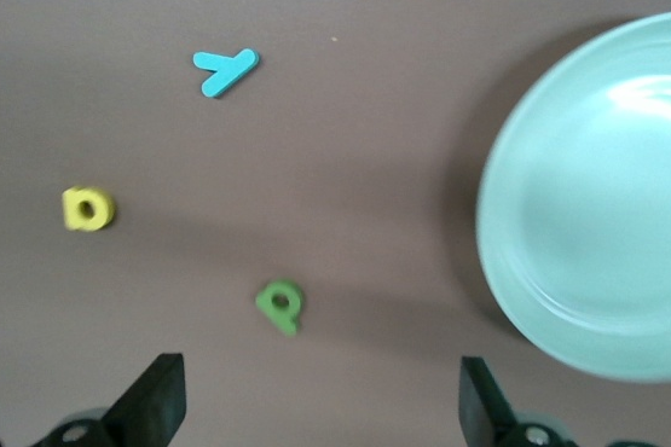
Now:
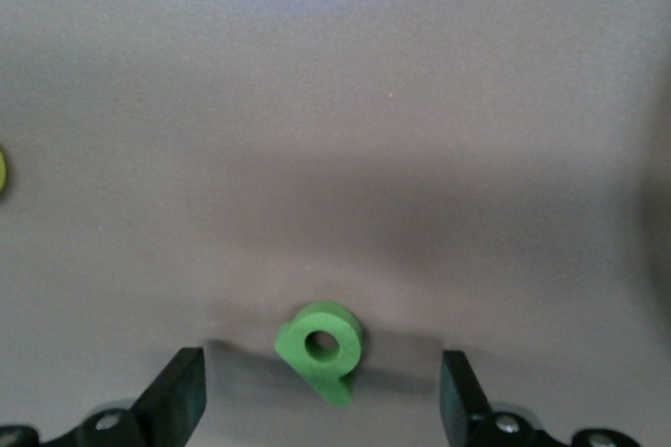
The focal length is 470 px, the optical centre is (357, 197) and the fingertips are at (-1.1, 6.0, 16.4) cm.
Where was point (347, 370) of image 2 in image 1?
[294, 315]
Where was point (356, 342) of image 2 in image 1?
[298, 300]
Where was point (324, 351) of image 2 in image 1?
[281, 305]
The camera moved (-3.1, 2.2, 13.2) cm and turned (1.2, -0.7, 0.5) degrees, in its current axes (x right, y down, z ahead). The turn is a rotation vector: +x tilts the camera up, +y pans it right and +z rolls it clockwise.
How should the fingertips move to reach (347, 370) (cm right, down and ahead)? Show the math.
In image 1: (294, 315)
Lens distortion: small
Corrected for the turn = (294, 315) rotated by (-1.2, 0.7, -0.5) degrees = (301, 326)
Parallax in x = 301 - 347 = -46 px
Pixels from centre = 301 - 357 = -56 px
Depth = (focal length × move right - pixels from centre × move ahead) / parallax = (470 × (-3.1) - (-56) × 13.2) / (-46) = (-1457 - (-739.2)) / (-46) = -717.8 / (-46) = 15.6 cm
Right of the camera = (x - centre x) × depth / focal length = (347 - 357) × 15.6 / 470 = -0.3 cm
Down from the camera = (y - centre y) × depth / focal length = (370 - 197) × 15.6 / 470 = 5.7 cm
Offset = (right, down, depth) - fingertips = (-0.3, 5.7, 15.6) - (-1.1, 6.0, 16.4) = (0.8, -0.3, -0.8) cm
If I closed now, would that point be between the fingertips? yes
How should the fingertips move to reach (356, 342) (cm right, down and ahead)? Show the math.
In image 1: (298, 300)
Lens distortion: small
Corrected for the turn = (298, 300) rotated by (-1.2, 0.7, -0.5) degrees = (304, 311)
Parallax in x = 304 - 356 = -52 px
Pixels from centre = 304 - 357 = -53 px
Depth = (focal length × move right - pixels from centre × move ahead) / parallax = (470 × (-3.1) - (-53) × 13.2) / (-52) = (-1457 - (-699.6)) / (-52) = -757.4 / (-52) = 14.6 cm
Right of the camera = (x - centre x) × depth / focal length = (356 - 357) × 14.6 / 470 = 0.0 cm
Down from the camera = (y - centre y) × depth / focal length = (342 - 197) × 14.6 / 470 = 4.5 cm
Offset = (right, down, depth) - fingertips = (0.0, 4.5, 14.6) - (-1.1, 6.0, 16.4) = (1.1, -1.5, -1.8) cm
If I closed now, would that point be between the fingertips? maybe
